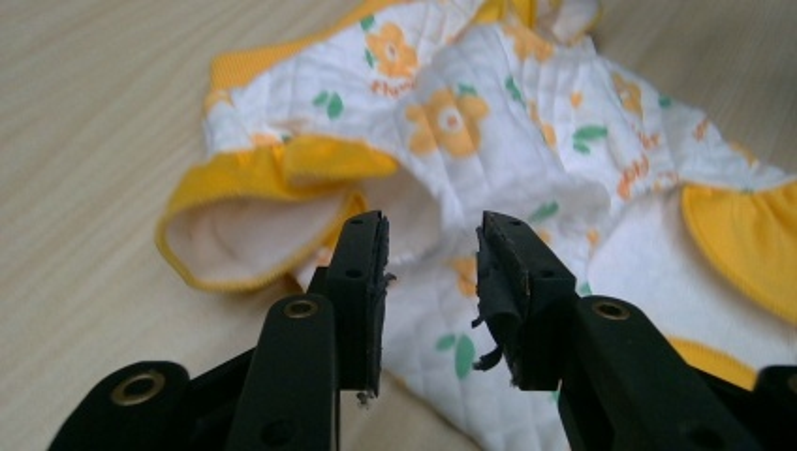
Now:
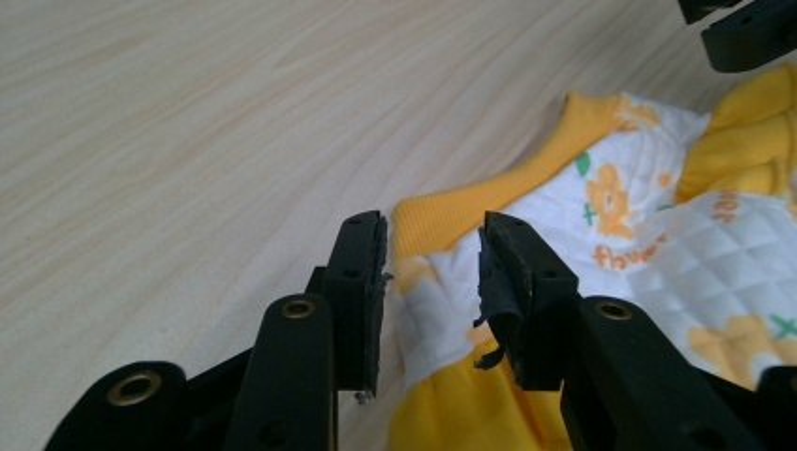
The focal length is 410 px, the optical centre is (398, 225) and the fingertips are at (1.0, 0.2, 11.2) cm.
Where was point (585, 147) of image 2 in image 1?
[372, 10]
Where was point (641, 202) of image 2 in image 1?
[429, 57]
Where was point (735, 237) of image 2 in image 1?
[471, 66]
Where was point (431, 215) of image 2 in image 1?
[236, 63]
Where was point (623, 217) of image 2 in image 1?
[410, 67]
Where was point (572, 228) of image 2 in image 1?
[353, 67]
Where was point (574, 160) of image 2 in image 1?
[359, 19]
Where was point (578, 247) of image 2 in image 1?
[356, 80]
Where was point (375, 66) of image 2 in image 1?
out of view
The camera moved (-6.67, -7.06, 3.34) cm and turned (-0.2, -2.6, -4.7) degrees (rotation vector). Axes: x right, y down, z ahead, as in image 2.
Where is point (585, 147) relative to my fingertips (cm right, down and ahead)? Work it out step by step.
Same point in image 1: (372, 10)
Lens distortion: small
Corrected for the turn = (372, 10) rotated by (0.2, 2.6, 4.7) degrees = (408, 8)
Shift in x = 408 - 585 = -177 px
Pixels from centre = 408 - 398 = 10 px
Depth = (focal length * move right - pixels from centre * move ahead) / shift = (410 * (-6.67) - 10 * 3.34) / (-177) = (-2734.7 - 33.4) / (-177) = -2768.1 / (-177) = 15.6 cm
Right of the camera = (x - centre x) * depth / focal length = (585 - 398) * 15.6 / 410 = 7.1 cm
Down from the camera = (y - centre y) * depth / focal length = (147 - 225) * 15.6 / 410 = -3.0 cm
Offset = (right, down, depth) - fingertips = (7.1, -3.0, 15.6) - (1.0, 0.2, 11.2) = (6.1, -3.2, 4.4) cm
Would the fingertips close on that exact spot? no
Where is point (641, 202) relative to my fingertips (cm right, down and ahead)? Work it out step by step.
Same point in image 1: (429, 57)
Lens distortion: small
Corrected for the turn = (429, 57) rotated by (0.2, 2.6, 4.7) degrees = (462, 58)
Shift in x = 462 - 641 = -179 px
Pixels from centre = 462 - 398 = 64 px
Depth = (focal length * move right - pixels from centre * move ahead) / shift = (410 * (-6.67) - 64 * 3.34) / (-179) = (-2734.7 - 213.76) / (-179) = -2948.46 / (-179) = 16.5 cm
Right of the camera = (x - centre x) * depth / focal length = (641 - 398) * 16.5 / 410 = 9.8 cm
Down from the camera = (y - centre y) * depth / focal length = (202 - 225) * 16.5 / 410 = -0.9 cm
Offset = (right, down, depth) - fingertips = (9.8, -0.9, 16.5) - (1.0, 0.2, 11.2) = (8.8, -1.1, 5.3) cm
Would the fingertips close on that exact spot? no
